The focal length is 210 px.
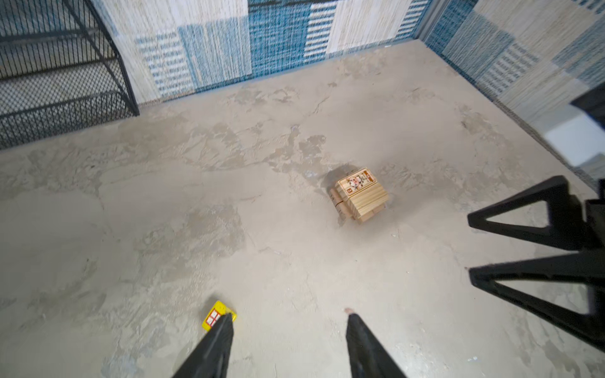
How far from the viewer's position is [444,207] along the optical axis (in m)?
0.38

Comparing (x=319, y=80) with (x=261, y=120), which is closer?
(x=261, y=120)

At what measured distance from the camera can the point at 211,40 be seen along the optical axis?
0.40 metres

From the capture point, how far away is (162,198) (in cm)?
32.4

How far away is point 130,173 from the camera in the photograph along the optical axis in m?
0.34

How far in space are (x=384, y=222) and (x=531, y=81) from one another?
0.53m

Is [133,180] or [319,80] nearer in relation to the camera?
[133,180]

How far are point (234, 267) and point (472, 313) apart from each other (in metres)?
0.34

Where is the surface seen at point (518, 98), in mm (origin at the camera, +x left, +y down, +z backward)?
(-577, -197, -534)

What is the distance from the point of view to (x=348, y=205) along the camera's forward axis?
33.7 centimetres

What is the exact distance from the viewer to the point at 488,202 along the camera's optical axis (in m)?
0.40

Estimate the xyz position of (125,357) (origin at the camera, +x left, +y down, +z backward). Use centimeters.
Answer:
(18.4, 18.5, -23.7)

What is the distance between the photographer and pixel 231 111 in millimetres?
420

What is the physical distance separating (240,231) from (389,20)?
65.0 cm

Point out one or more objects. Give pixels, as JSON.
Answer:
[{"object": "yellow cube", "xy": [215, 315]}]

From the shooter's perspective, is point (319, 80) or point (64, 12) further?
point (319, 80)

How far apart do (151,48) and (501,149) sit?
72.3 cm

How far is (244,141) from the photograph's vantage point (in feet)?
1.28
